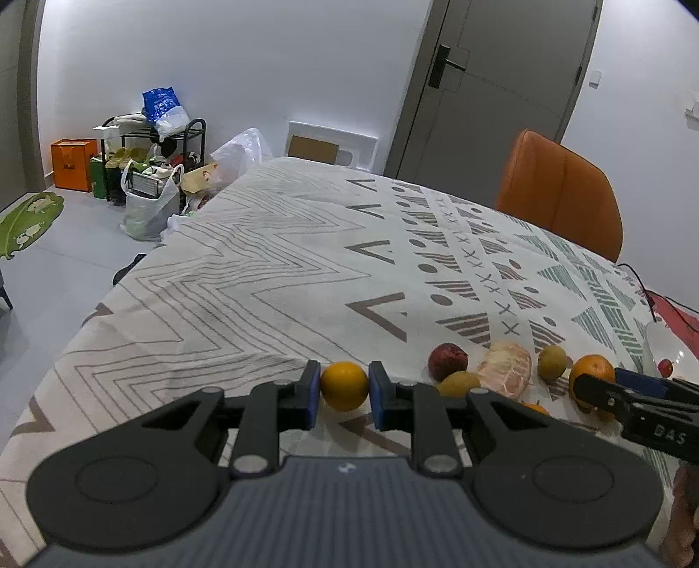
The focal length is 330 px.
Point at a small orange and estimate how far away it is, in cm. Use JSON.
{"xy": [343, 381], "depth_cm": 12.9}
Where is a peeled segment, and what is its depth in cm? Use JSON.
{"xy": [506, 365], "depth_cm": 19.4}
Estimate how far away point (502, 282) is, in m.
0.297
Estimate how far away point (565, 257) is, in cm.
40.3
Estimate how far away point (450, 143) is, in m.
1.472
